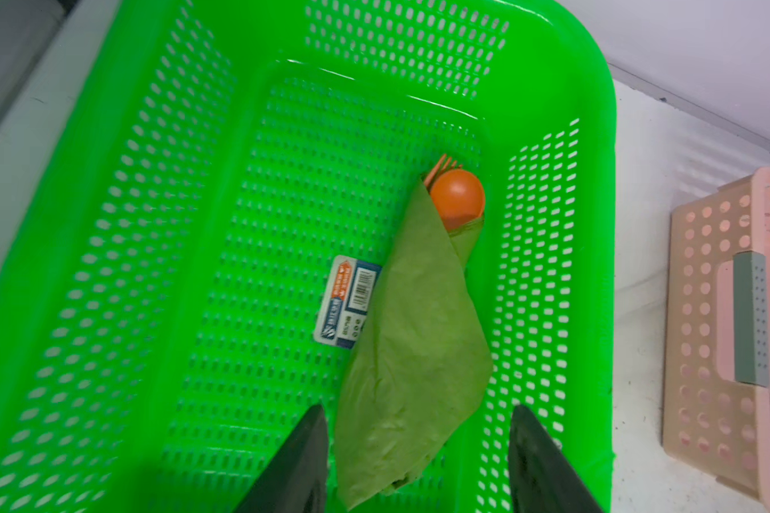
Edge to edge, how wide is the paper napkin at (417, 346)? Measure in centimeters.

8.7 centimeters

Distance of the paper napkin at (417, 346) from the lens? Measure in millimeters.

238 millimeters

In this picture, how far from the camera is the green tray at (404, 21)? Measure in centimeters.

25.2 centimeters

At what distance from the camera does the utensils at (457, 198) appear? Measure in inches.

10.7 inches

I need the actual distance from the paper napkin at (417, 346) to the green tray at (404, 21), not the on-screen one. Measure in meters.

0.195 meters

